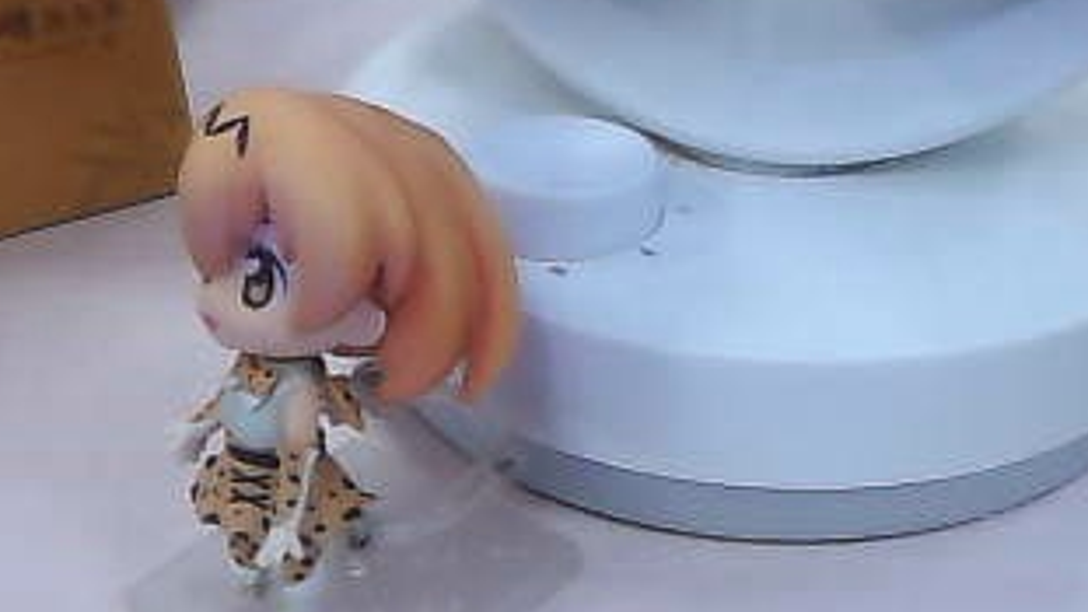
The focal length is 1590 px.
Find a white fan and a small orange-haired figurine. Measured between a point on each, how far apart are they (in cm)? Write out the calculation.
White fan: pixel (858, 218), depth ≈ 32.7 cm
Small orange-haired figurine: pixel (341, 232), depth ≈ 24.9 cm
Offset in the image plane ≈ 8.8 cm
Depth offset = 32.7 − 24.9 = 7.8 cm
Total distance = √(offset in the image plane² + depth offset²) = √(8.8² + 7.8²) = 11.8 cm
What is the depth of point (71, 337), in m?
0.377
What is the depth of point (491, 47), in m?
0.390
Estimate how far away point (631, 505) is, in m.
0.317
